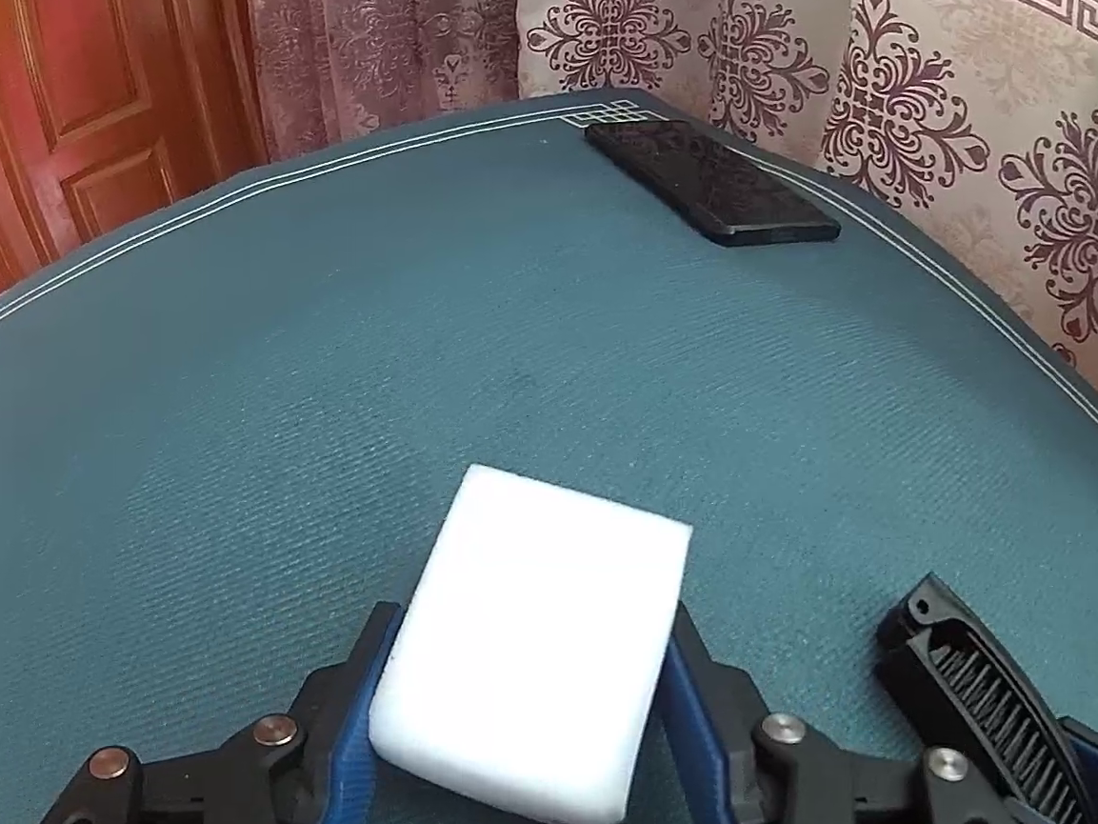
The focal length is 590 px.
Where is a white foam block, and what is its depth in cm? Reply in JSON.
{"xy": [519, 678], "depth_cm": 9.1}
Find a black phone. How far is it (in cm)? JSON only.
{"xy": [730, 200], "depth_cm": 25.0}
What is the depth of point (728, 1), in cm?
28.2
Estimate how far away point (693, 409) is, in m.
0.17
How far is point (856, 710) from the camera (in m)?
0.11
